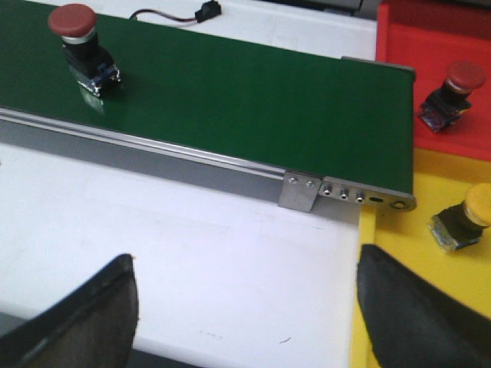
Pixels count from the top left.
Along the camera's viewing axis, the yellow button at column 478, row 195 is 31.3 cm out.
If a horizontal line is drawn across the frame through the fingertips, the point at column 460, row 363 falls below it.
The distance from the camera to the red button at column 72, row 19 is 30.8 cm.
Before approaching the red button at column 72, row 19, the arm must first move 13.9 cm to the left and 8.2 cm up.
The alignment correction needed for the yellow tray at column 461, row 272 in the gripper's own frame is 20.1 cm to the right and 13.8 cm down.
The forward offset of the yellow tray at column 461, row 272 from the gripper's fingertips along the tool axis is 19.8 cm.
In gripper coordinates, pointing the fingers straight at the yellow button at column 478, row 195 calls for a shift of 19.2 cm to the right and 5.4 cm down.
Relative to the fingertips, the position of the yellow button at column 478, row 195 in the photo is higher.
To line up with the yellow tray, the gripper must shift right.
